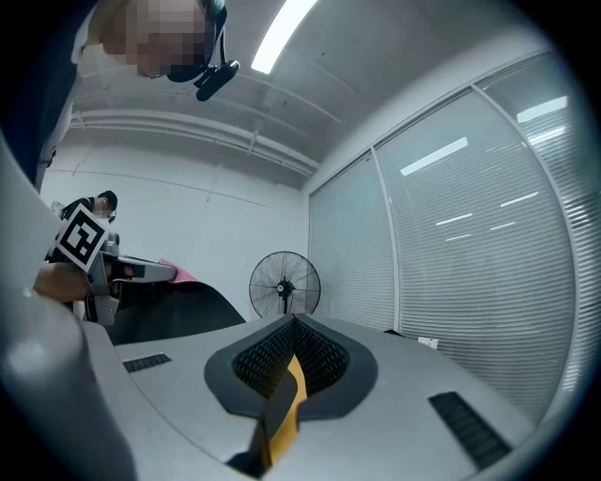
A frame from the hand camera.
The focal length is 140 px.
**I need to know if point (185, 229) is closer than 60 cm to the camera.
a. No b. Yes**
a

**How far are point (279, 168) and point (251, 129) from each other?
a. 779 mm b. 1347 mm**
a

